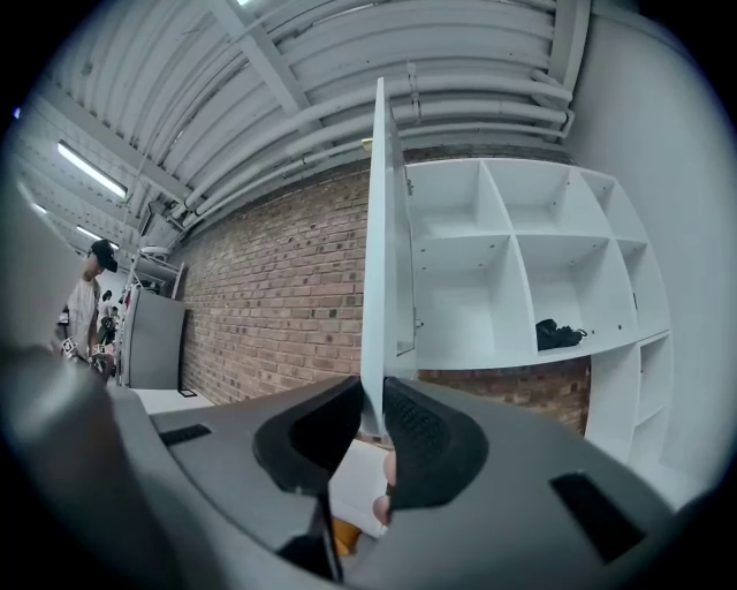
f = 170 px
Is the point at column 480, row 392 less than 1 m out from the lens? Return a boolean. True
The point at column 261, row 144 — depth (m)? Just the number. 0.856
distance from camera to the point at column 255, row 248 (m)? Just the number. 1.135
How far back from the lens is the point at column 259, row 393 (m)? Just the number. 0.799
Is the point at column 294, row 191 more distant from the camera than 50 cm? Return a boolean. True
